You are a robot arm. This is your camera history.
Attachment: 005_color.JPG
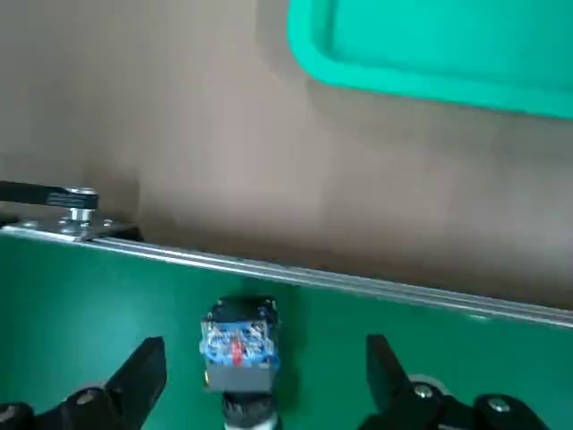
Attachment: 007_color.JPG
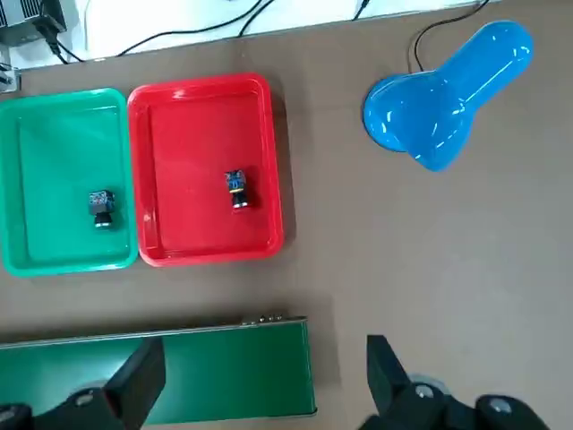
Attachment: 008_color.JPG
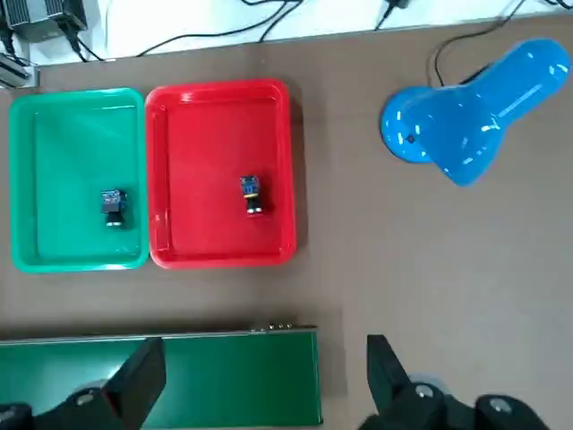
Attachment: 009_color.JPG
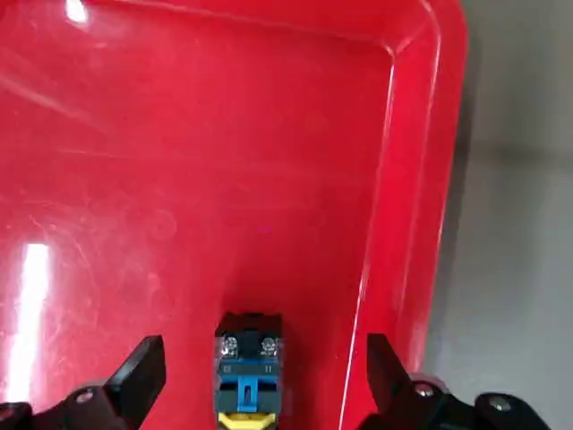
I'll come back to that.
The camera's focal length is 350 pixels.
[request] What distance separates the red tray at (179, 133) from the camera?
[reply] 179 millimeters
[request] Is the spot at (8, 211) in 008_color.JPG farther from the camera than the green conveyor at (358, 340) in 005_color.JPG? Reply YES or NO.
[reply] YES
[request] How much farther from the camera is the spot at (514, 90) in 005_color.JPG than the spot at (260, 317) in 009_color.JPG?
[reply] 35 millimeters
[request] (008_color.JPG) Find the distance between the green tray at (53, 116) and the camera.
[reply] 669 millimeters
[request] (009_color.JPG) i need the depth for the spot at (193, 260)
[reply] 179 millimeters
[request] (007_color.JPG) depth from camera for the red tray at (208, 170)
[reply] 650 millimeters
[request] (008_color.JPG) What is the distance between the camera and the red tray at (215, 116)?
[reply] 651 millimeters
